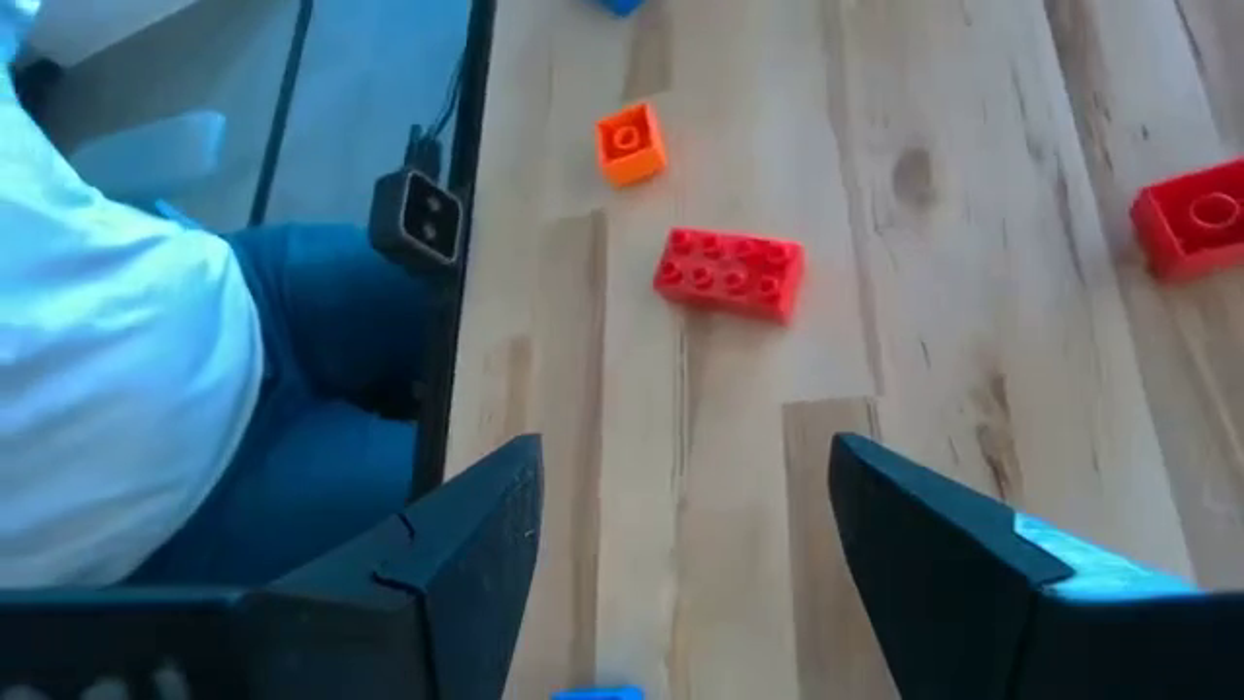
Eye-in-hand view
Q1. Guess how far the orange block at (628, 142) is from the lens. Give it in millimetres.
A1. 339 millimetres

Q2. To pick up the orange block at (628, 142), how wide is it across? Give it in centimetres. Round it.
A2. 4 centimetres

